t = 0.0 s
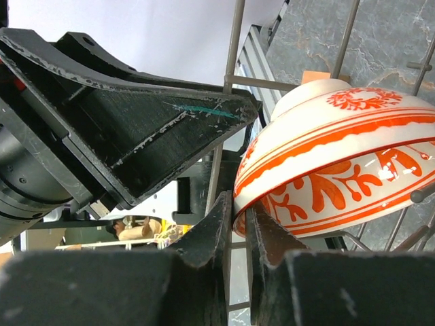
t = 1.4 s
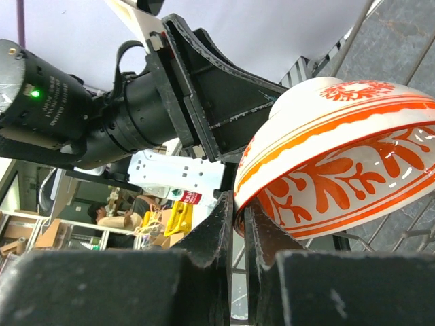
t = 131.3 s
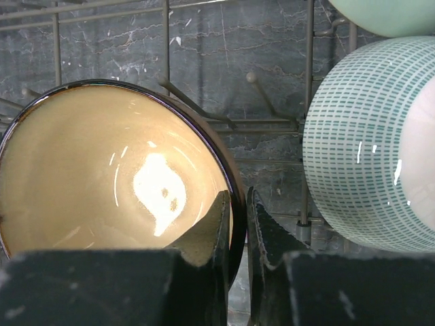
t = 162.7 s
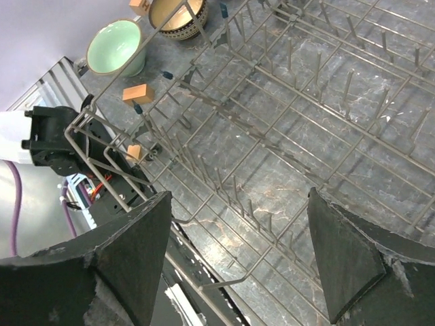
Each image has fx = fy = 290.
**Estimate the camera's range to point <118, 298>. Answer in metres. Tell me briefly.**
It's about 0.087 m away.

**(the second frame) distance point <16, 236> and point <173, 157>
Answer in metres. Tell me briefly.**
~3.200 m

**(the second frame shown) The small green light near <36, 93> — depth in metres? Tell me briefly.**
Estimated at 0.183 m.

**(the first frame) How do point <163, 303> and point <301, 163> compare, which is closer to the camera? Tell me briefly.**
The nearer one is point <163, 303>.

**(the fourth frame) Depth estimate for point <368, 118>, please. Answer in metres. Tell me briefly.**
0.403 m.

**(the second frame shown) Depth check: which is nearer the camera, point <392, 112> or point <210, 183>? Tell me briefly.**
Pretty sure it's point <392, 112>.

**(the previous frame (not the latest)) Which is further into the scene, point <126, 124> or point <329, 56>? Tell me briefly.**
Point <329, 56> sits farther back.

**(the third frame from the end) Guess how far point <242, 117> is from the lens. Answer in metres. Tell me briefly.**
0.213 m or so.

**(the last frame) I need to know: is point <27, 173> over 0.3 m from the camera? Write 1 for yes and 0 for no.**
1

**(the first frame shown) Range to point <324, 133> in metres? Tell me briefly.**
0.099 m or so.

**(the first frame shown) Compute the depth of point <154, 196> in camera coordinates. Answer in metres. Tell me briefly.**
0.344 m, roughly.

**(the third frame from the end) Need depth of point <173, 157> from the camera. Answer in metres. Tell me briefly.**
0.448 m.

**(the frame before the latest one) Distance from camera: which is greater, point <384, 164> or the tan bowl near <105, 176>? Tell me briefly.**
The tan bowl near <105, 176> sits farther back.

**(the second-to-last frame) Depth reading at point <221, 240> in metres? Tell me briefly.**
I'd say 0.086 m.

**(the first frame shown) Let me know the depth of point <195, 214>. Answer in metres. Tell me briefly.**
Somewhere near 0.313 m.

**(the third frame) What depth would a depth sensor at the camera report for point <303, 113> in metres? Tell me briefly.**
0.230 m.

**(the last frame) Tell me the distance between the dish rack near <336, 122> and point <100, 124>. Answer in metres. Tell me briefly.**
Somewhere around 0.433 m.

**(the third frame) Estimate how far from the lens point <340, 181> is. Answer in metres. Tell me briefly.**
About 0.125 m.

